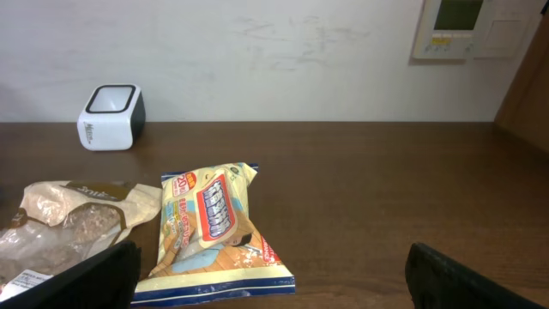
How far is pixel <77, 191> from where the picture was taken in m? Roughly is fine.
0.33 m
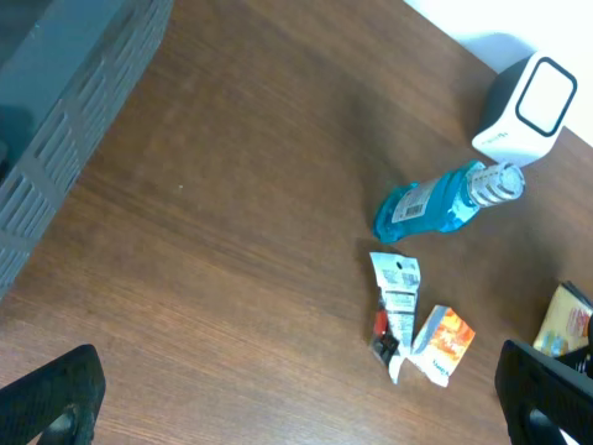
How far is pixel <264, 272> from where the picture was taken in m? Roughly is fine.
0.42 m
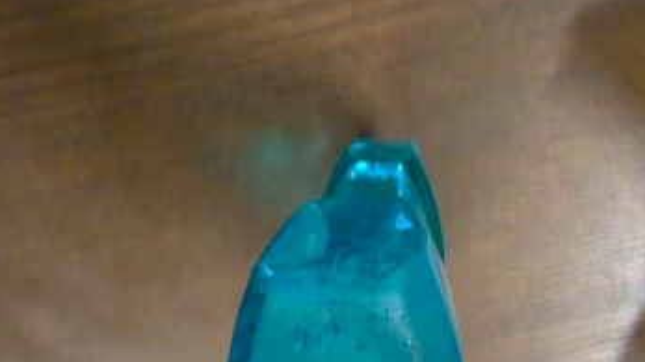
How far is pixel <175, 192> from where the picture was taken in m? Roughly is fine.
0.23 m
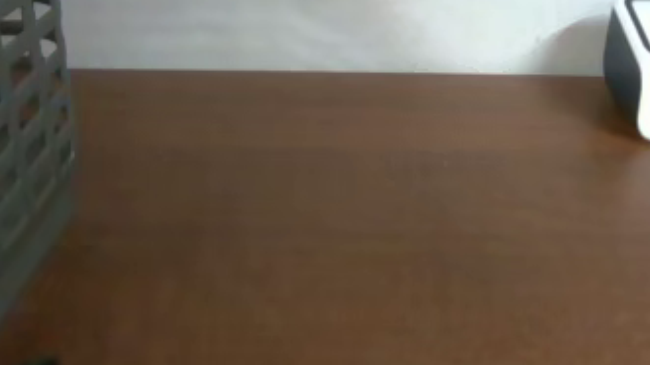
How far is pixel <548, 232> from where the picture was taken in m? Roughly is fine.
0.40 m
